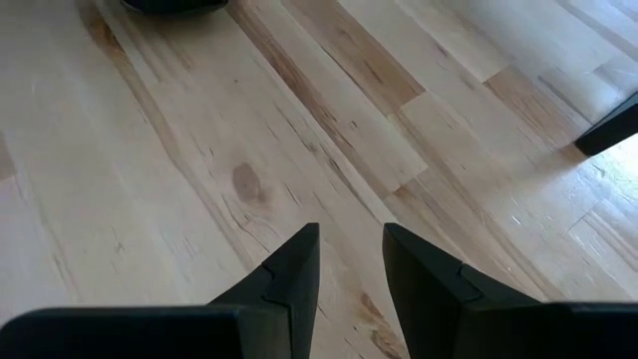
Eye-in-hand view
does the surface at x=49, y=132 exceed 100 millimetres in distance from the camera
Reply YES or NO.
YES.
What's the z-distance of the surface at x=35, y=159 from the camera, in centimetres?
About 20.9 centimetres.
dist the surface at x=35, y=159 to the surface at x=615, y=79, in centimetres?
About 44.2 centimetres.
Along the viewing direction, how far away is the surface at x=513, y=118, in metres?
About 0.245 metres.
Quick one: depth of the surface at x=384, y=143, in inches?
About 9.0 inches.
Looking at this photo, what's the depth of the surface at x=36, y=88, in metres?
About 0.231 metres.
